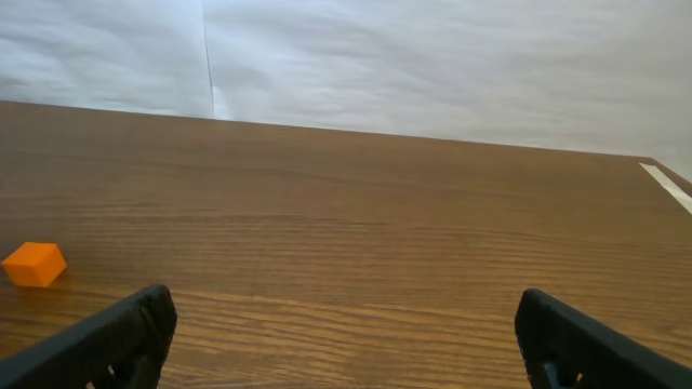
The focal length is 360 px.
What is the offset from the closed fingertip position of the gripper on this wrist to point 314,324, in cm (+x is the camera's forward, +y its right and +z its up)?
(19.3, -2.5, -7.4)

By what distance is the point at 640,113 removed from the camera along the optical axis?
0.605 metres

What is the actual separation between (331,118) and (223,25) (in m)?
0.222

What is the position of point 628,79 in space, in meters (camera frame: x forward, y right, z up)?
(0.573, 0.464, 0.194)

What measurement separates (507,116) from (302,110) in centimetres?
35.7

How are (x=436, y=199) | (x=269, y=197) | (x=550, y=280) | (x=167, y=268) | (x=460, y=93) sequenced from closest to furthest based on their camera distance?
(x=167, y=268) → (x=550, y=280) → (x=269, y=197) → (x=436, y=199) → (x=460, y=93)

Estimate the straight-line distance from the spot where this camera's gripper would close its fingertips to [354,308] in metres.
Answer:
0.221

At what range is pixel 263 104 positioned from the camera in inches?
24.15

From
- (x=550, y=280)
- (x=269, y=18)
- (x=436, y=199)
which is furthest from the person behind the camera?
(x=269, y=18)

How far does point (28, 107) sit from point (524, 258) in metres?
0.810

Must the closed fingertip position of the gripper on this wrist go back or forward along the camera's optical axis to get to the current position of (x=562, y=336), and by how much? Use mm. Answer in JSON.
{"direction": "back", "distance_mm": 21}

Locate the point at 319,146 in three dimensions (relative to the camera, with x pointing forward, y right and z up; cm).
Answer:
(57.6, -4.0, 8.4)

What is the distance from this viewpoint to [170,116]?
63.0cm

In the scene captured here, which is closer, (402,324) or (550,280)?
(402,324)

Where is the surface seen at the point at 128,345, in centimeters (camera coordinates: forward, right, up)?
(7.9, -4.9, -3.3)

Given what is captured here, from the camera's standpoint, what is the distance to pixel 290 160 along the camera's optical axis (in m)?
0.529

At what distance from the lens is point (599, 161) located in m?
0.620

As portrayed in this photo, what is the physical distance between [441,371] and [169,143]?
0.491 metres

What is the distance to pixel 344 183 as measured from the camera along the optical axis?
19.23 inches

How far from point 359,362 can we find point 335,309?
0.052 metres

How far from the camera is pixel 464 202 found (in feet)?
1.547

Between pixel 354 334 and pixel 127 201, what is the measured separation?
310mm

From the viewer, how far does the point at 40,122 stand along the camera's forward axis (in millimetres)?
566

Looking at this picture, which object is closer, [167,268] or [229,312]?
[229,312]

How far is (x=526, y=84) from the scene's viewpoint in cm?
58.2

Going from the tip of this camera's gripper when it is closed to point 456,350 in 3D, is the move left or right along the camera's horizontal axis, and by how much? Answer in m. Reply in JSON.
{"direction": "right", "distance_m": 0.090}

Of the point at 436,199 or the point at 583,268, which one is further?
the point at 436,199
